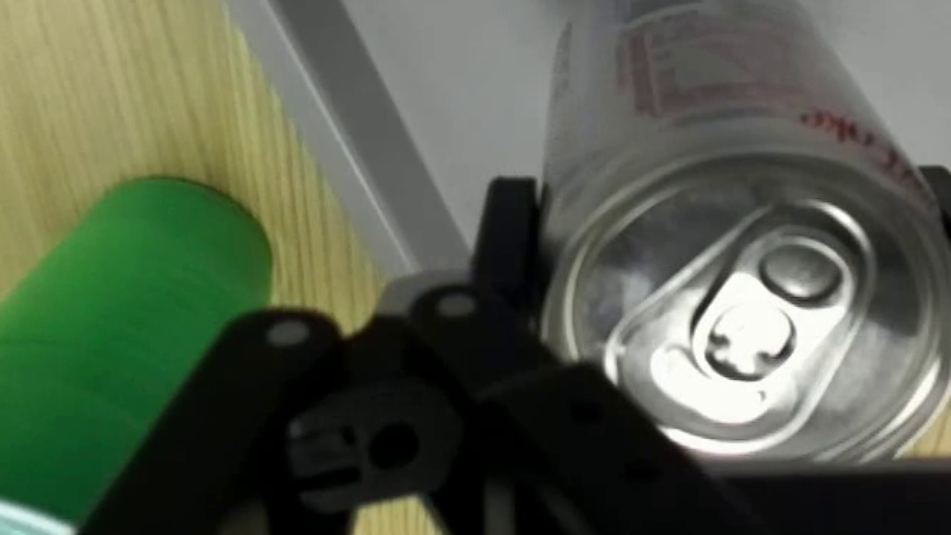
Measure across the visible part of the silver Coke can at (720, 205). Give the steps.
Real span ≈ 5.2 cm
Opposite edges: (542, 208), (936, 202)
Span in pixels = √((936 − 542)² + (208 − 202)²) = 394 px
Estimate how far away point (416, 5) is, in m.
0.26
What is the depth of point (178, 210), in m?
0.28
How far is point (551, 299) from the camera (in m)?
0.14
